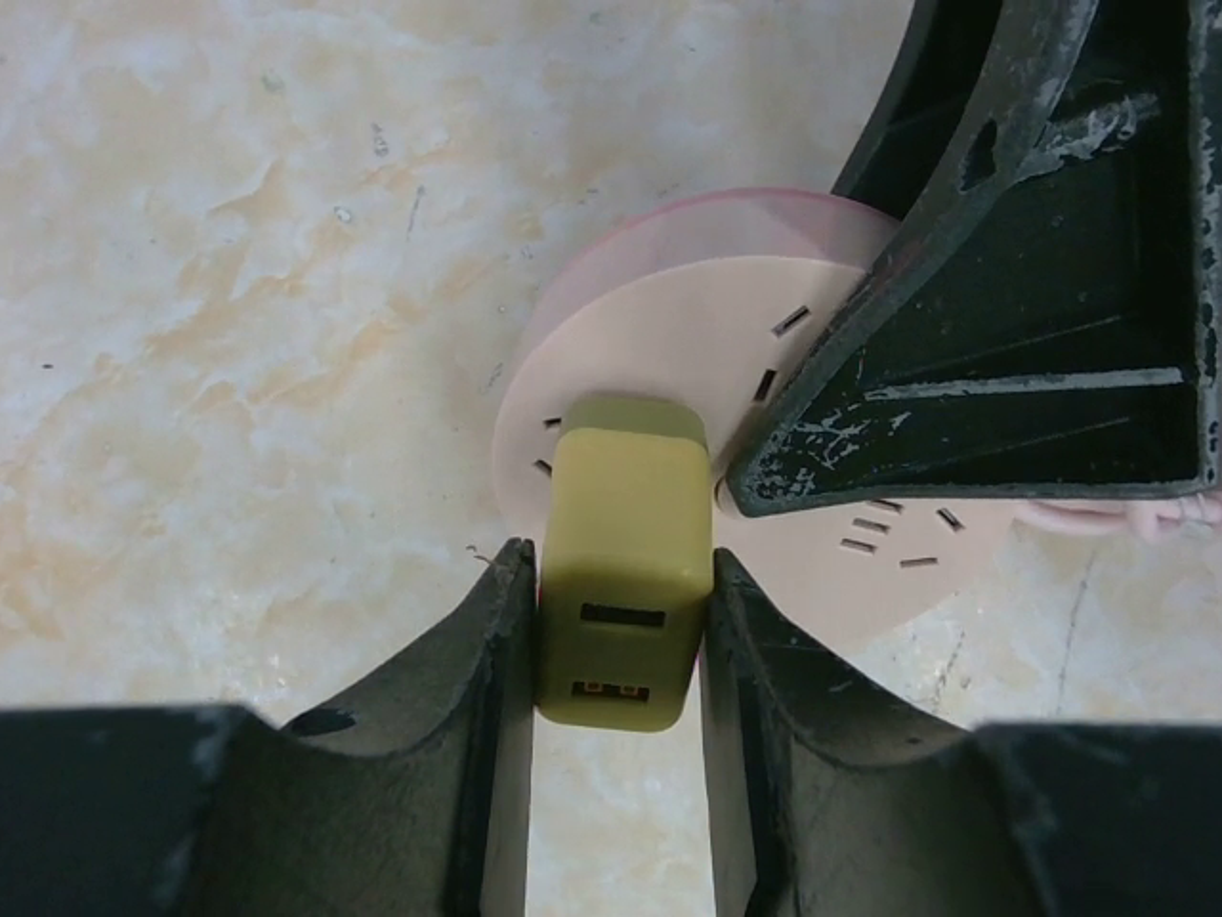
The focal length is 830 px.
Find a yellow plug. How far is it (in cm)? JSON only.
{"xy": [625, 581], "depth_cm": 12.0}
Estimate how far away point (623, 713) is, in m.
0.134
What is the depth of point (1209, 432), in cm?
12.4
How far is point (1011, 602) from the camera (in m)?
0.261
